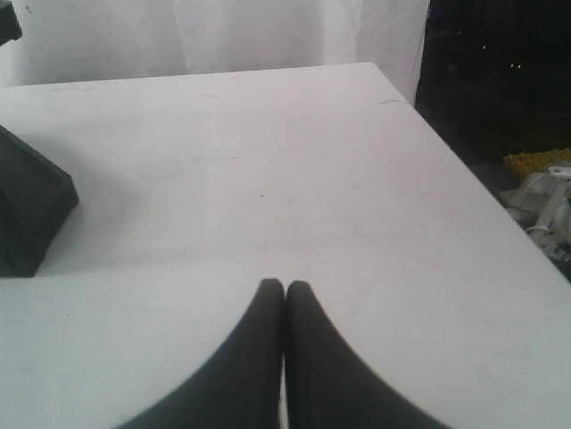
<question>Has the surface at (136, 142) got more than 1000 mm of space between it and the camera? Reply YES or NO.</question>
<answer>NO</answer>
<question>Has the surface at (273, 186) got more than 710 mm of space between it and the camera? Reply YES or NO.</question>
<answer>NO</answer>
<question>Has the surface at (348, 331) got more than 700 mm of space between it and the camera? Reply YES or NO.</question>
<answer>NO</answer>
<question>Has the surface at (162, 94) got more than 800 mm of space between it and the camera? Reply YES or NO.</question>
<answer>NO</answer>
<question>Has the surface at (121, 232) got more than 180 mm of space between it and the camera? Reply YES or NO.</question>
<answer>YES</answer>
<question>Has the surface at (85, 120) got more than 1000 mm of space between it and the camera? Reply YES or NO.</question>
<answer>NO</answer>
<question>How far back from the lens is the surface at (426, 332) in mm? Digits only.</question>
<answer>290</answer>
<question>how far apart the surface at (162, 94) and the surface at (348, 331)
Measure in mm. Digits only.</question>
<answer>481</answer>
